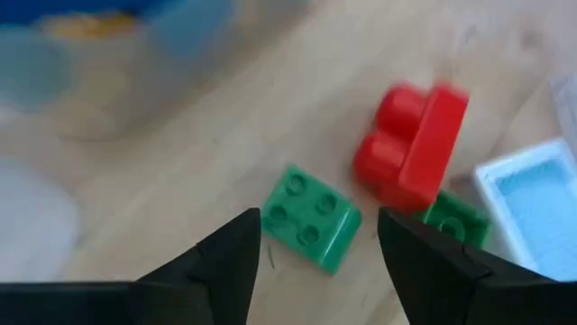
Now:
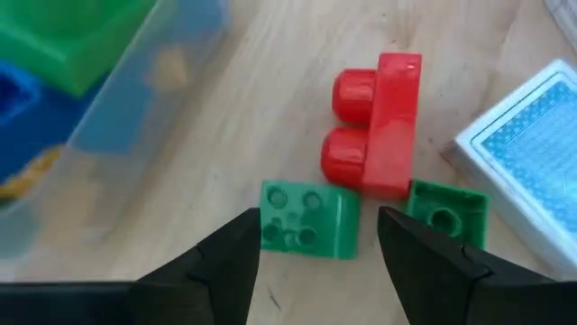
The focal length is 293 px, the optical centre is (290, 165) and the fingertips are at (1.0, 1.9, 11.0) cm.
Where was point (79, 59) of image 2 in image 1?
out of view
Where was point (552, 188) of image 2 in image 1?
[535, 233]
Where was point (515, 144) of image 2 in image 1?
[516, 191]
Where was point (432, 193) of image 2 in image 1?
[448, 206]
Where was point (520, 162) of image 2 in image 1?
[518, 205]
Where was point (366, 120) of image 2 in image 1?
[410, 134]
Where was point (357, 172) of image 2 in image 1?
[391, 176]
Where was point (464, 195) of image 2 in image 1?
[475, 214]
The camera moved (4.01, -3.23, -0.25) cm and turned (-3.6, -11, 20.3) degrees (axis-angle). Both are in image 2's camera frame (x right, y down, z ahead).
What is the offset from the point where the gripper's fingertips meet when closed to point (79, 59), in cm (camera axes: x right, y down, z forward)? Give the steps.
In image 1: out of view, so can't triangulate
Depth ≈ 9.3 cm
Right of the camera = (x - centre x) * depth / focal length = (79 - 290) * 9.3 / 293 = -6.7 cm
Down from the camera = (y - centre y) * depth / focal length = (59 - 165) * 9.3 / 293 = -3.4 cm
Offset = (right, down, depth) - fingertips = (-6.7, -3.4, 9.3) - (1.0, 1.9, 11.0) = (-7.7, -5.3, -1.7) cm
Between the fingers? no
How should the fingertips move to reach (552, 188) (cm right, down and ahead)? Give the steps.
In image 1: (535, 233)
Lens distortion: small
Corrected for the turn = (535, 233) rotated by (3.6, 11, -20.3) degrees = (656, 108)
Disparity in x = 656 - 552 = 104 px
Pixels from centre = 656 - 290 = 366 px
Depth = (focal length * move right - pixels from centre * move ahead) / disparity = (293 * 4.01 - 366 * (-0.25)) / 104 = (1174.93 - (-91.5)) / 104 = 1266.43 / 104 = 12.2 cm
Right of the camera = (x - centre x) * depth / focal length = (552 - 290) * 12.2 / 293 = 10.9 cm
Down from the camera = (y - centre y) * depth / focal length = (188 - 165) * 12.2 / 293 = 1.0 cm
Offset = (right, down, depth) - fingertips = (10.9, 1.0, 12.2) - (1.0, 1.9, 11.0) = (9.9, -0.9, 1.2) cm
Between the fingers? no
